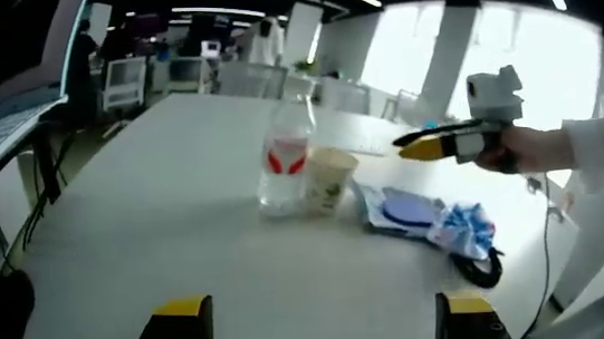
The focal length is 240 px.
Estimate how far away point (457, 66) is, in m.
2.30
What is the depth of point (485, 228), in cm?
34.2
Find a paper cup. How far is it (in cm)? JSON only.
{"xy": [331, 166], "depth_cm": 29.2}
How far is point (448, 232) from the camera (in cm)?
30.6
